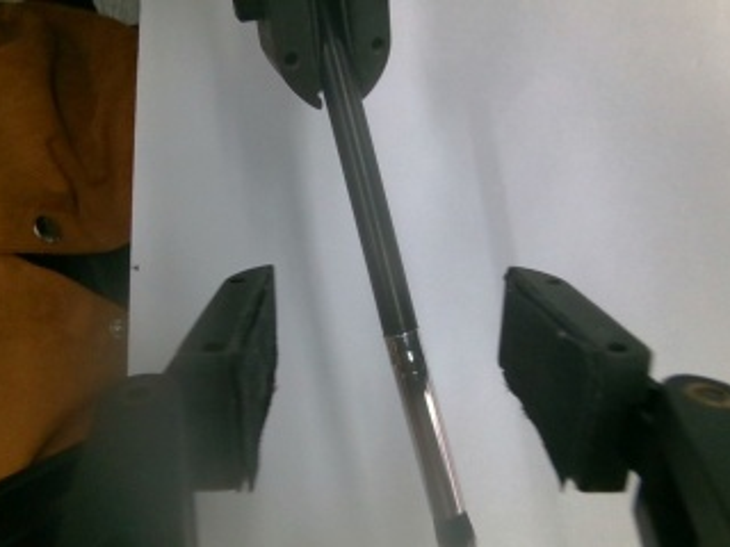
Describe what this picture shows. A gripper's two dark jaws are spread on either side of a long, thin rod with a dark upper part and a shiny, clear-looking lower part, over a white surface, with a dark holder or jaw at the top and orange-brown material on the left.
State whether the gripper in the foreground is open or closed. The gripper is open, with a wide gap between its two jaws.
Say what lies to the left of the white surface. Orange-brown material with a round metal snap or stud is to the left of the white surface.
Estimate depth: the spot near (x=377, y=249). Approx. 10.8 cm.
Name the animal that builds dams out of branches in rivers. The beaver
